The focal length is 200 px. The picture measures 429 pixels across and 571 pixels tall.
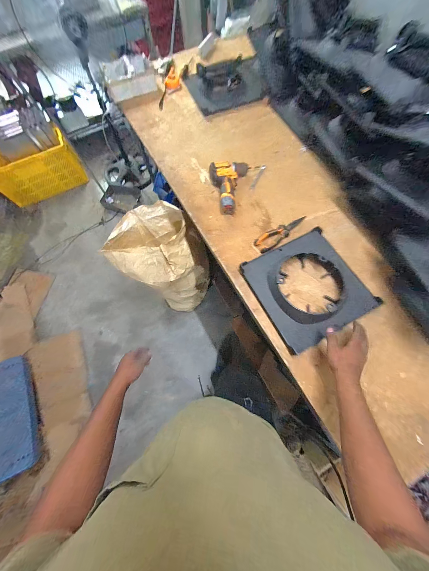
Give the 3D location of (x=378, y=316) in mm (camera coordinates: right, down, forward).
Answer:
(456, 86, 569)

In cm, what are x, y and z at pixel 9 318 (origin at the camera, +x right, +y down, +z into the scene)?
(-143.9, 23.4, 143.8)

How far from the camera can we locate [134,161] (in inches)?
69.41

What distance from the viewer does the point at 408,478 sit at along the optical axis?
460mm

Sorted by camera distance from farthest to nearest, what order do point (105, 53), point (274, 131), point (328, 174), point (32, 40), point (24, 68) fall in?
point (24, 68) → point (32, 40) → point (105, 53) → point (274, 131) → point (328, 174)

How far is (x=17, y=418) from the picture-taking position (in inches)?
44.56

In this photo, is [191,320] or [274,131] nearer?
[274,131]

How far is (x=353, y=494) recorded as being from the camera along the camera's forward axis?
1.103ft

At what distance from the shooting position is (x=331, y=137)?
72.2 cm

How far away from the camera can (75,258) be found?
1.645m

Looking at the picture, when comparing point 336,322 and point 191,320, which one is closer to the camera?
point 336,322

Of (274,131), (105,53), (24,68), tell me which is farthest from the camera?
(24,68)

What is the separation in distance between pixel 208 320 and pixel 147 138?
1.040 m

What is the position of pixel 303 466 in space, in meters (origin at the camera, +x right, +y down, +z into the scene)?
(0.344, 0.703, 0.794)

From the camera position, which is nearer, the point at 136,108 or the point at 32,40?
the point at 136,108

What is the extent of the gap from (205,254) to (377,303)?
0.703 metres

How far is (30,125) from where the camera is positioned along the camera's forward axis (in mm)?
1468

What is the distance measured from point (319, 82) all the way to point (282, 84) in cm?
17.4

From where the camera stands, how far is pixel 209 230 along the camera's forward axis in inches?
27.77

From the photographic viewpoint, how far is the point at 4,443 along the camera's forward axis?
1.074m

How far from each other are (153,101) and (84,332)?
1.404 m

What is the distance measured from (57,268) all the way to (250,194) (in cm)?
163.0

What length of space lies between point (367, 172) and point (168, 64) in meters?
1.102
